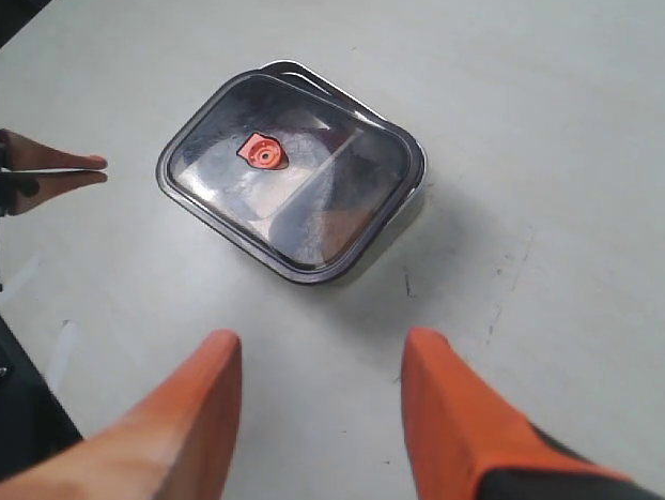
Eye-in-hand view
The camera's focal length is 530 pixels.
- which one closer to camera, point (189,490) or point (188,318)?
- Point (189,490).
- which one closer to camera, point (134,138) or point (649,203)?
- Point (649,203).
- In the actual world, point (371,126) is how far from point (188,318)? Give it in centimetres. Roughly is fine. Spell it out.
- Twenty-five centimetres.
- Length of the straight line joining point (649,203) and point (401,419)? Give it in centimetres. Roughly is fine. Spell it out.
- Twenty-six centimetres.
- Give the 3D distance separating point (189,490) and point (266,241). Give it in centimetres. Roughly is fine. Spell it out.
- Thirty-five centimetres.
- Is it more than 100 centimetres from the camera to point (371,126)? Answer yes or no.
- No.
